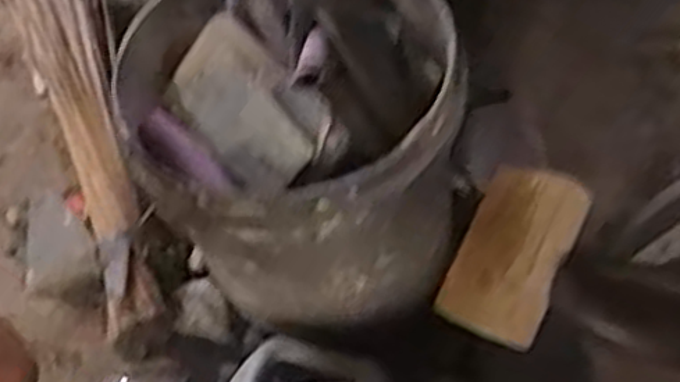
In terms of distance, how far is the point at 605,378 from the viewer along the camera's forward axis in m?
0.76

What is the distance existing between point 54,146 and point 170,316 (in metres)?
0.23

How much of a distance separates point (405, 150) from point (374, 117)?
0.08 metres

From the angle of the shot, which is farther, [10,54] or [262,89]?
[10,54]

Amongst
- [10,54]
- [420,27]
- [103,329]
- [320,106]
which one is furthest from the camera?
[10,54]

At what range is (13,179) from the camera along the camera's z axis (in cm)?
91.6

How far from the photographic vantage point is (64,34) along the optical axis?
1.01 m

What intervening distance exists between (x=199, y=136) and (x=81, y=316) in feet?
0.79

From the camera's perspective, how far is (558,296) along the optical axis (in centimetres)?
78.7

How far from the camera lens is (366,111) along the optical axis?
72.0cm

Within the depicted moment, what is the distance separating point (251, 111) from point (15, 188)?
12.94 inches

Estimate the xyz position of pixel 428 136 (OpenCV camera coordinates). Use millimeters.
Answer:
(59, -36, 642)

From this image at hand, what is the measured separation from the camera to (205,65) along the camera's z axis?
731 millimetres

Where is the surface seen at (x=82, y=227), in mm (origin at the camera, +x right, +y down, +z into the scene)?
(-239, 33, 891)

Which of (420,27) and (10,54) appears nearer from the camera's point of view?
(420,27)

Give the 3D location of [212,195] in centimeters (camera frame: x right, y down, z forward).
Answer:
(-8.9, 0.3, 66.6)

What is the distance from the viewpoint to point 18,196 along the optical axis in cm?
90.9

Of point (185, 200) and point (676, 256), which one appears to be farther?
point (676, 256)

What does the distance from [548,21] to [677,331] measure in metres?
0.40

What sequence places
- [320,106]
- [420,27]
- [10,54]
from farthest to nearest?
[10,54] > [420,27] > [320,106]

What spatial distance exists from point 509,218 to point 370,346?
162 mm

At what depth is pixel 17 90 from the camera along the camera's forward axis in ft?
3.35

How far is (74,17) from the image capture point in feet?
3.37
